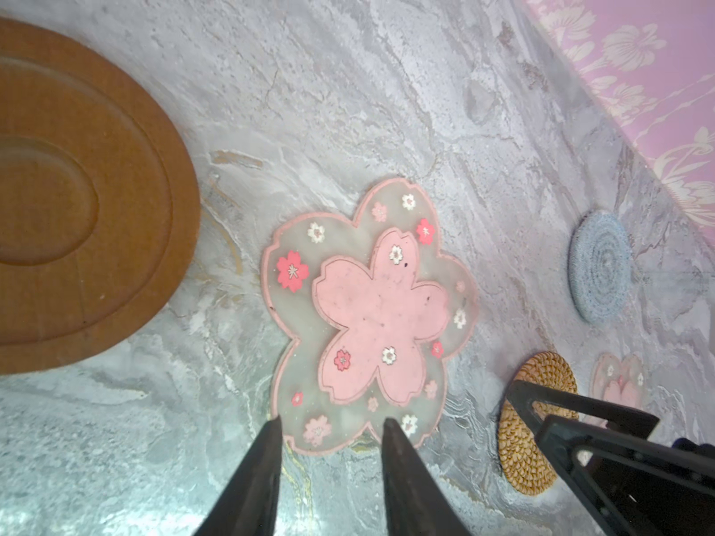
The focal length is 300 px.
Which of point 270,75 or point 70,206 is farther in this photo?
point 270,75

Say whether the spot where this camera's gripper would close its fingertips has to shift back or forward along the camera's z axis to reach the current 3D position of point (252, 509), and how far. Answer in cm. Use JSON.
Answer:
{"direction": "back", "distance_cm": 3.3}

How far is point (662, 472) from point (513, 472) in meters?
0.135

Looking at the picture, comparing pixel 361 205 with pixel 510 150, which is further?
pixel 510 150

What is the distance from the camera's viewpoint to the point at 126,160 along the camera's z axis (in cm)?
10.7

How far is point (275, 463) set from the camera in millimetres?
84

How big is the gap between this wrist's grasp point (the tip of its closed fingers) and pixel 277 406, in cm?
6.5

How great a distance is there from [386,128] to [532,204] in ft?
0.500

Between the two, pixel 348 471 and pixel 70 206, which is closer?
pixel 70 206

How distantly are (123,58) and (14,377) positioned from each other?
0.396ft

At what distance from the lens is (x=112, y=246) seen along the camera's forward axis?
10.6cm

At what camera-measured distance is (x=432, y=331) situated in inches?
7.95

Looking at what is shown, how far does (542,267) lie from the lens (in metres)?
0.271

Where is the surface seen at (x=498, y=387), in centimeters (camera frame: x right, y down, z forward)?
(10.6, 8.5, 24.2)

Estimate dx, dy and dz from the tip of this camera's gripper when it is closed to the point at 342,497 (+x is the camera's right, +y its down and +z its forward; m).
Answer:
(0.000, 0.072, 0.077)

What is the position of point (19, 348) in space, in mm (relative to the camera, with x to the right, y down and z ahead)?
(-114, 25, 92)

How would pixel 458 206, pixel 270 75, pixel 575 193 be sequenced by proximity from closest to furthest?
1. pixel 270 75
2. pixel 458 206
3. pixel 575 193

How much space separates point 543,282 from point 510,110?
5.31 inches

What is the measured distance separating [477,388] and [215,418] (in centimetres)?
18.0

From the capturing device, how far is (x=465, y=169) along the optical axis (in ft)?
0.719

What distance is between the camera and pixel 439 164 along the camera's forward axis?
20.6 centimetres

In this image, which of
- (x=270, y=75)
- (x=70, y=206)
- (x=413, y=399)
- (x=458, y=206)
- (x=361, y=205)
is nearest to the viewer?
(x=70, y=206)

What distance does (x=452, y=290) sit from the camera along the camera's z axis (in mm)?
212

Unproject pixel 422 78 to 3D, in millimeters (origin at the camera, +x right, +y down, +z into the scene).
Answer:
(41, -114, 196)

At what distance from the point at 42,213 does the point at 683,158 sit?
1.968ft

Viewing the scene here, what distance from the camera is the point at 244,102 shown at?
0.453ft

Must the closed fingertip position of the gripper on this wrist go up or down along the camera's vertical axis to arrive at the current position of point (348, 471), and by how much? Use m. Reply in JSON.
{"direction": "down", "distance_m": 0.059}
